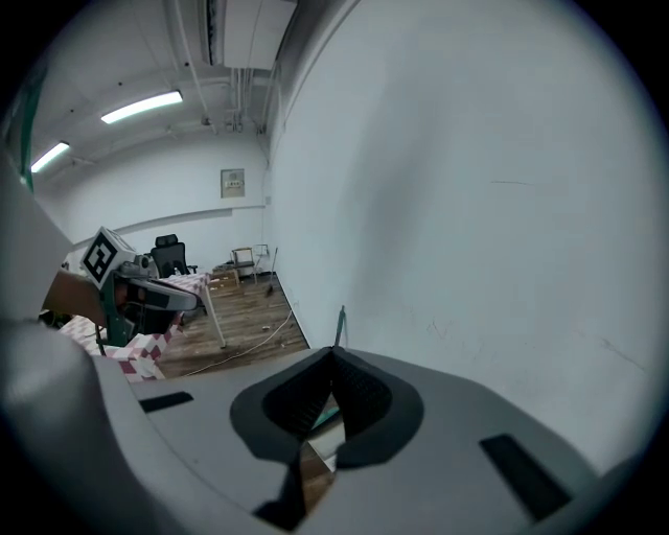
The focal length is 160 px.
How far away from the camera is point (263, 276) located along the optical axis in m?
3.135

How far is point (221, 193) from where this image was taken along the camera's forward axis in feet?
7.818

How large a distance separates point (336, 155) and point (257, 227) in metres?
2.838

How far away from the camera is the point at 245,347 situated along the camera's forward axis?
1.302m

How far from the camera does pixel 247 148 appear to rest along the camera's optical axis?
2335 mm

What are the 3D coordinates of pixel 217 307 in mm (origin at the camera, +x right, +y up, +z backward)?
(-1659, -522, -1929)

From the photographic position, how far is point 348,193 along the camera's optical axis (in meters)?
0.488

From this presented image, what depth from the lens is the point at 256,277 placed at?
3034mm

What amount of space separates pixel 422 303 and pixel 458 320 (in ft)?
0.263

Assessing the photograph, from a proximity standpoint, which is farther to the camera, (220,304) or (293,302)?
(220,304)

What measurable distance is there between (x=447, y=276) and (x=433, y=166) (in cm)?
20.2

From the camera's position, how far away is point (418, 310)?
0.312m

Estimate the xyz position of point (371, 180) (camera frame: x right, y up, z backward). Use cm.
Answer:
(10.0, 24.3, -38.2)

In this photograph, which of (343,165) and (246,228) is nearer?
(343,165)

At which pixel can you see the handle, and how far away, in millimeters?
[340,326], 630 millimeters

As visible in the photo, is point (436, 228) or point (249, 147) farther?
point (249, 147)

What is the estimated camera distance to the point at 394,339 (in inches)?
15.20

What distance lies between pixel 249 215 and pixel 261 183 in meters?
0.677
